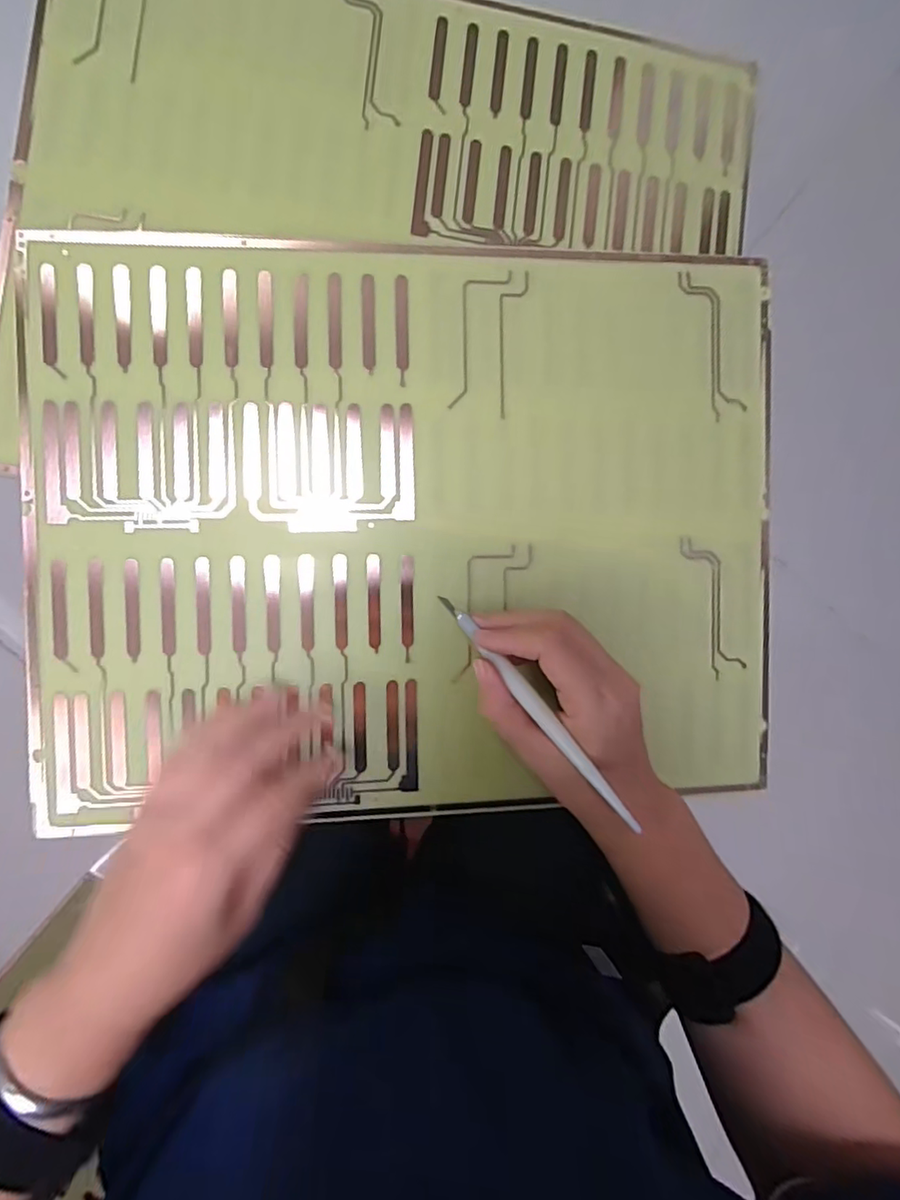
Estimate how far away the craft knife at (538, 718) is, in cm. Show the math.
Edge pixels: (442, 596), (640, 830)
Real size across the view: about 15.9 cm
Apparent size = sqrt((640 - 442)^2 + (830 - 596)^2) = 307 px
Focal length: about 560 px
Distance = focal length * real size / apparent size = 560 * 15.9 / 307 = 29.0 cm
